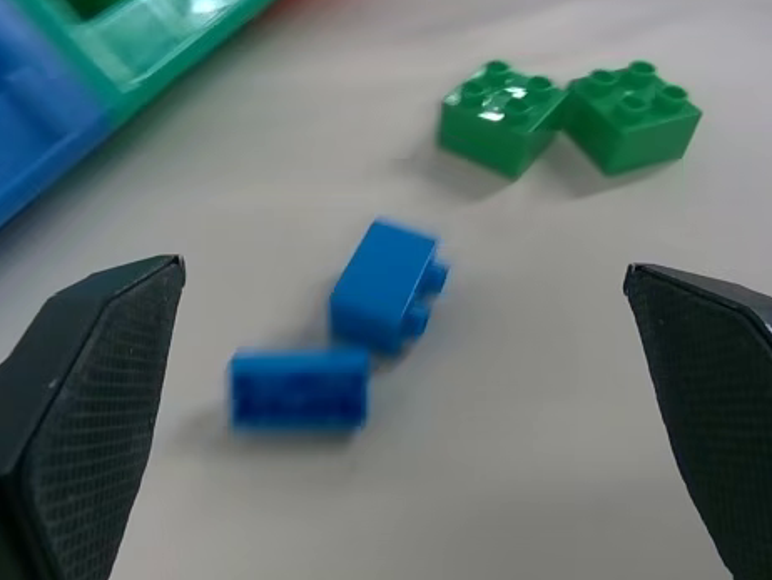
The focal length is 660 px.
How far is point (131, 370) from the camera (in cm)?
8.0
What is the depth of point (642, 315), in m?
0.099
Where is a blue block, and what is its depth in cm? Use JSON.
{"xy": [391, 273], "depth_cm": 16.5}
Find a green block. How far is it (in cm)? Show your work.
Position in the image: (500, 121)
Opposite edges: (452, 93), (553, 138)
Span in pixels = √((553 - 452)² + (138 - 93)²) = 111 px
Real span ≈ 3.7 cm
Distance = focal length × real span / span in pixels = 660 × 3.7 / 111 = 22.0 cm
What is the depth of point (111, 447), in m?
0.073
